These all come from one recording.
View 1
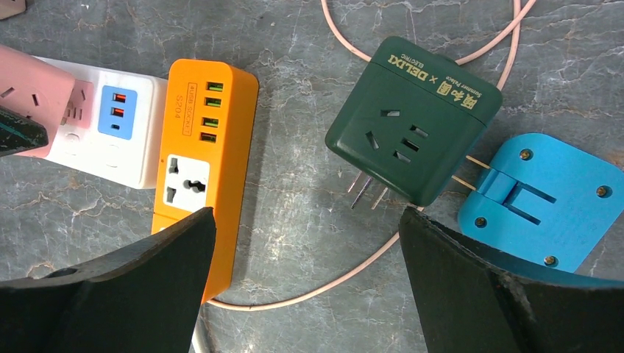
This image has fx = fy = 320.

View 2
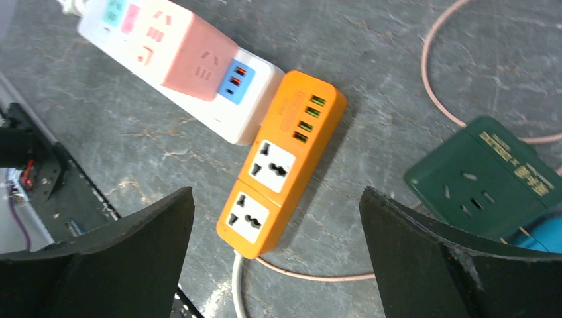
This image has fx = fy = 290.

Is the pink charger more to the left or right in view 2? left
